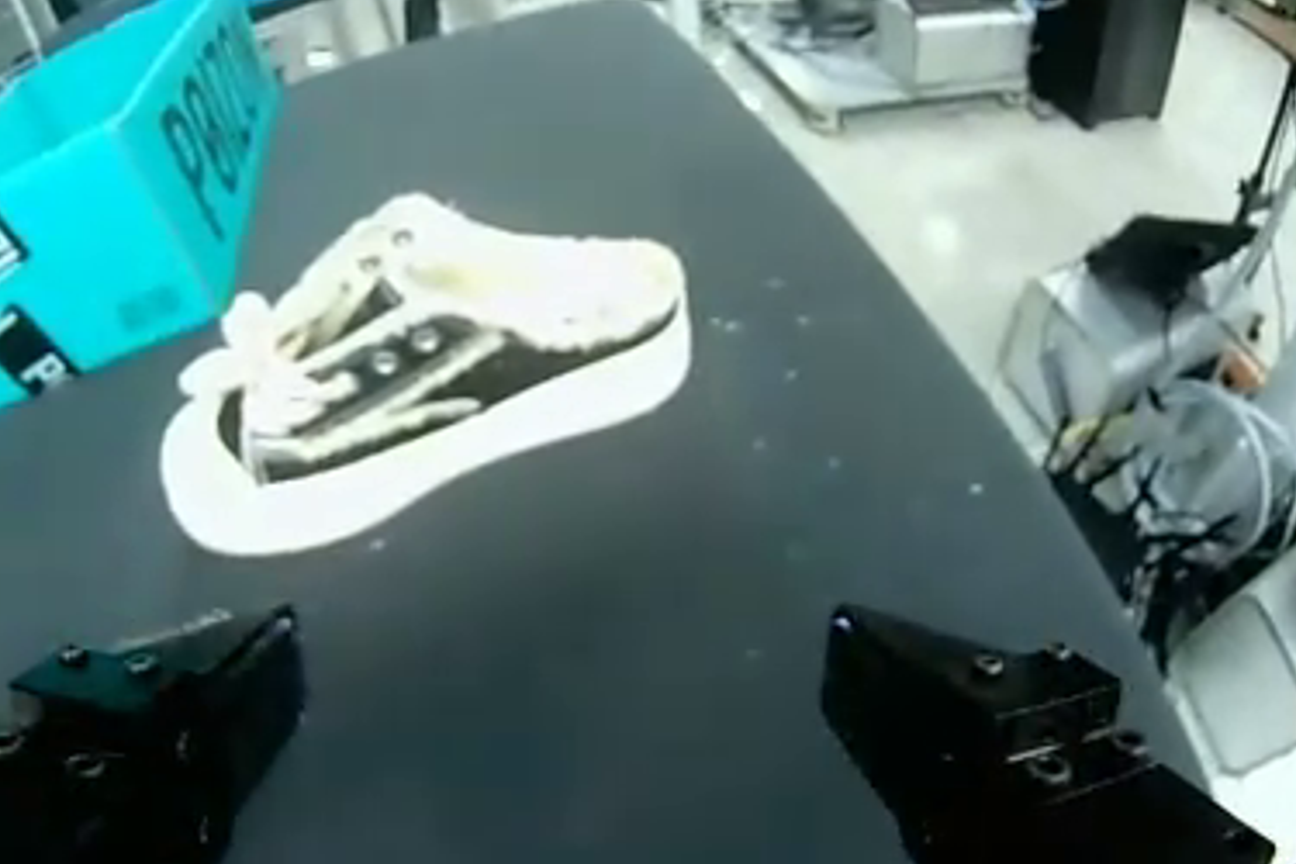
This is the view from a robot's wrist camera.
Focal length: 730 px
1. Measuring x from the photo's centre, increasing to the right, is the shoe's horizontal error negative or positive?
negative
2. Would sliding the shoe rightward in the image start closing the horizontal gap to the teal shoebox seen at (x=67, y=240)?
no
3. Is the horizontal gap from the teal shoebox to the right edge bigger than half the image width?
yes
